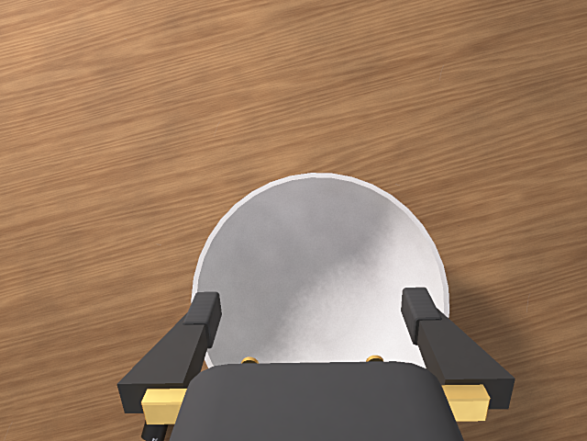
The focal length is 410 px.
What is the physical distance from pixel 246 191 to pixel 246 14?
0.492ft

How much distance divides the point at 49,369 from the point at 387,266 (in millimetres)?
236

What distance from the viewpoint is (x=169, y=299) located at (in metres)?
0.28

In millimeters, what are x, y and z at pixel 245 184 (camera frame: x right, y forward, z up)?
(-35, 298, 26)

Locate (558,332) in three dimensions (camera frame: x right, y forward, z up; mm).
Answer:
(168, 261, -71)

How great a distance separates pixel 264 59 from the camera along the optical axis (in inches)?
12.68

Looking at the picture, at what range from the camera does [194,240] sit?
291 mm

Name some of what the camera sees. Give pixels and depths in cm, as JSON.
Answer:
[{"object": "bowl", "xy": [317, 273], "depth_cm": 27.6}]

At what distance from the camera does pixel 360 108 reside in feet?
1.01

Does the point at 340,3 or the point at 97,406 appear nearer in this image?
the point at 97,406

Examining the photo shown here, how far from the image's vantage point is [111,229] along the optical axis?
297 mm

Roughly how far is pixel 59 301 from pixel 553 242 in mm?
339

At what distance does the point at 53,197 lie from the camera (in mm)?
305

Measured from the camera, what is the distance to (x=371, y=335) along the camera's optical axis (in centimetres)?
26.3

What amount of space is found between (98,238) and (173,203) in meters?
0.06

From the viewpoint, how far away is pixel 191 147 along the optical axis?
12.13 inches

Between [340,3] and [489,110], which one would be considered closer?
[489,110]

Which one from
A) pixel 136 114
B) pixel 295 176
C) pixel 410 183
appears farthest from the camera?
pixel 136 114
